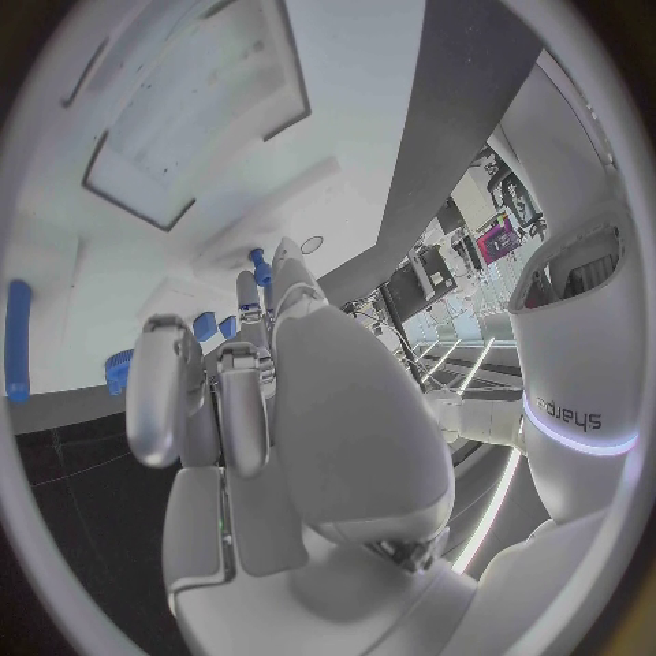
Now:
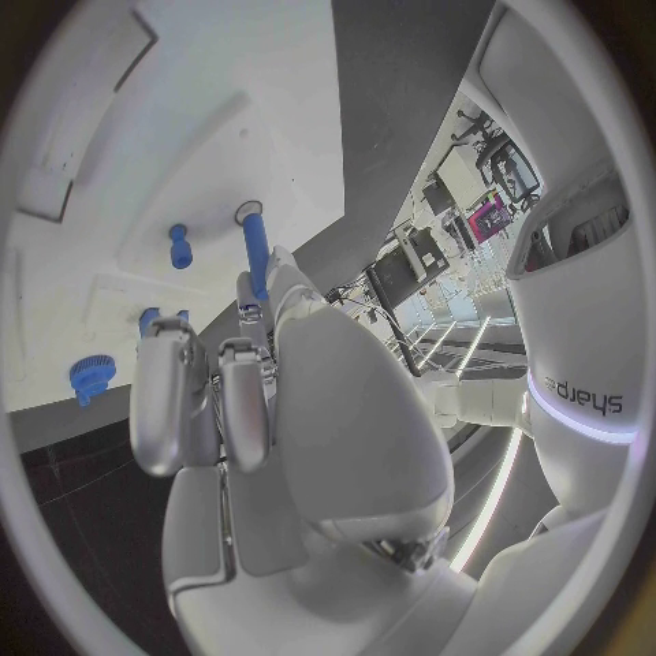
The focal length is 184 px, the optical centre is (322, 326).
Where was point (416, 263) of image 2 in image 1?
[424, 280]
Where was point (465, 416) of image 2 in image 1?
[465, 432]
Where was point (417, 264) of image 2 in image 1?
[425, 282]
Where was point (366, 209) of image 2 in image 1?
[392, 240]
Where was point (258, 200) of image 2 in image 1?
[319, 235]
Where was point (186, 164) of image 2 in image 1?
[278, 204]
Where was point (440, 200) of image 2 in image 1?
[451, 219]
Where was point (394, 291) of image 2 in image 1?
[402, 307]
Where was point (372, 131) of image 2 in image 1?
[410, 185]
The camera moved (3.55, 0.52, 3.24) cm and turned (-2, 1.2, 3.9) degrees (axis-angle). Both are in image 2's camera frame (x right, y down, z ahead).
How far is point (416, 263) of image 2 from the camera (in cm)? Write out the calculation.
Same point in image 1: (424, 280)
Lens distortion: too large to triangulate
Depth by eye ≈ 115.6 cm
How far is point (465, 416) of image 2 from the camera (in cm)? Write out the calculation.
Same point in image 1: (465, 432)
Lens distortion: too large to triangulate
Depth by eye ≈ 34.5 cm
